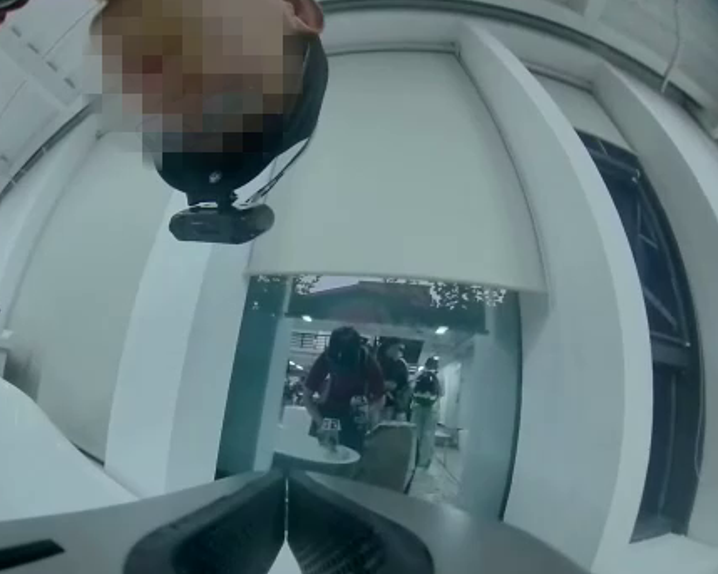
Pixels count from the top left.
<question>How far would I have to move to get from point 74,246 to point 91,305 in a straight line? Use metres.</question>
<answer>0.521 metres.</answer>
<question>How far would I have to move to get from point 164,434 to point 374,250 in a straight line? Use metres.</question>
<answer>0.644 metres.</answer>
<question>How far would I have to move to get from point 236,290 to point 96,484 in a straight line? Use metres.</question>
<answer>0.594 metres.</answer>
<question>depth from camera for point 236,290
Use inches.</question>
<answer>24.7 inches.</answer>
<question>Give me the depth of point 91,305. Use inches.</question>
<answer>26.0 inches.</answer>
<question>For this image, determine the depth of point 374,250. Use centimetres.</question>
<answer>66.8 centimetres.</answer>
